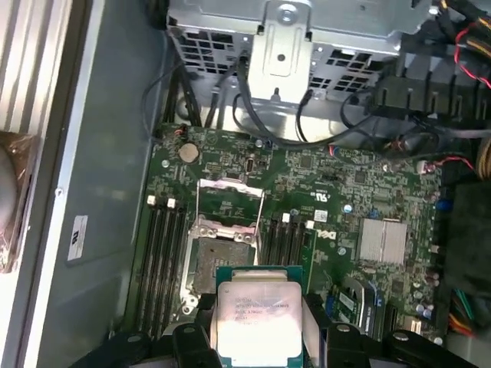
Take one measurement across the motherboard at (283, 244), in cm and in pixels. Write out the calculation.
Physical span ≈ 30.3 cm
Edges: (139, 227), (430, 262)
Apparent span = √((430 − 139)² + (262 − 227)²) = 293 px
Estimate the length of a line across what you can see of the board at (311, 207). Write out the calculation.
Physical span ≈ 30.8 cm
Edges: (153, 148), (431, 253)
Apparent span = √((431 − 153)² + (253 − 148)²) = 297 px
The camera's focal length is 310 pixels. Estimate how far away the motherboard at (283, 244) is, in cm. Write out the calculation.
Distance = focal length × physical span / apparent span = 310 × 30.3 / 293 = 32.1 cm
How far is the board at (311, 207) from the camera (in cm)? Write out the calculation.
Distance = focal length × physical span / apparent span = 310 × 30.8 / 297 = 32.1 cm
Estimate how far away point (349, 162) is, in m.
0.32
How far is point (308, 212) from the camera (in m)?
0.32
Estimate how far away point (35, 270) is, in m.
0.17
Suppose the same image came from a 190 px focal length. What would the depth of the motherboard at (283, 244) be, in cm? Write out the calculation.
Distance = focal length × physical span / apparent span = 190 × 30.3 / 293 = 19.6 cm
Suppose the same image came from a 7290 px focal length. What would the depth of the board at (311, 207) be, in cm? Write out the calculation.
Distance = focal length × physical span / apparent span = 7290 × 30.8 / 297 = 756.0 cm
